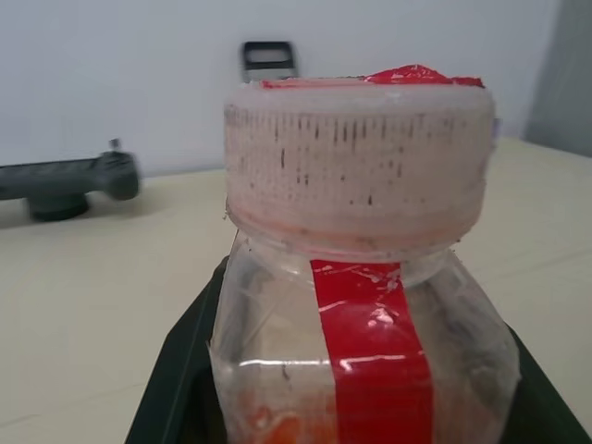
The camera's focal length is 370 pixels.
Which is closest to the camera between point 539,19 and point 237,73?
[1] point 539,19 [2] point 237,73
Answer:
2
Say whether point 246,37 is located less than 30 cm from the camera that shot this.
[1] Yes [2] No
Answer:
2
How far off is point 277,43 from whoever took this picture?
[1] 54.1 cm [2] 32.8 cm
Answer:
1
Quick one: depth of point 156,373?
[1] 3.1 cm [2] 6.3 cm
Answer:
2
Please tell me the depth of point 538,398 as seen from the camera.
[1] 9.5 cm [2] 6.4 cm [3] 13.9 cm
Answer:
2
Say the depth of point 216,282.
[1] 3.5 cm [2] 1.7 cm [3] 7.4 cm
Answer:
3
